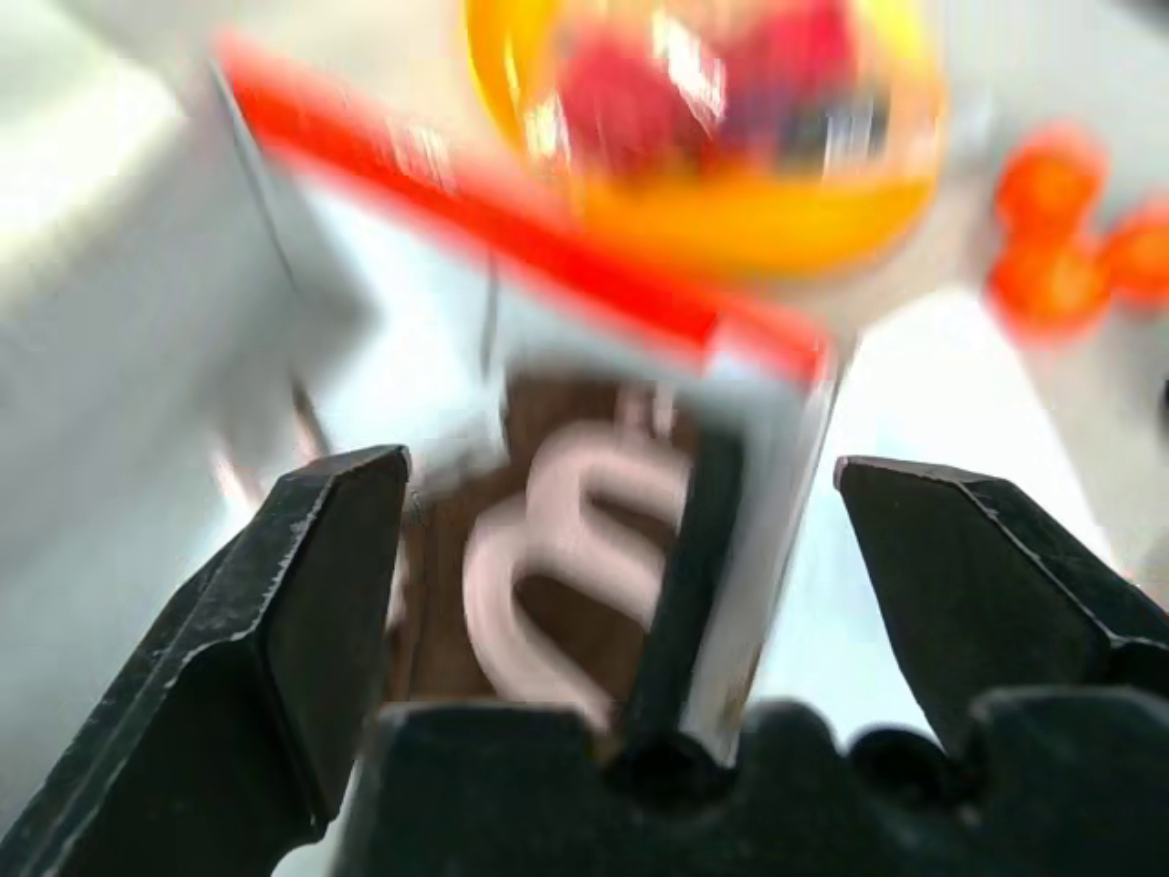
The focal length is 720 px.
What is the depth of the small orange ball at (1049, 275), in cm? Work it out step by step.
Actual size ≈ 3.9 cm
Edges: (1049, 238), (1049, 337)
Size in pixels = 337 − 238 = 99 px
Depth = focal length × actual size ÷ size in pixels = 720 × 3.9 ÷ 99 = 28.4 cm
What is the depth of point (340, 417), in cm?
20.8
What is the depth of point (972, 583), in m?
0.07
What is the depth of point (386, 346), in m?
0.21
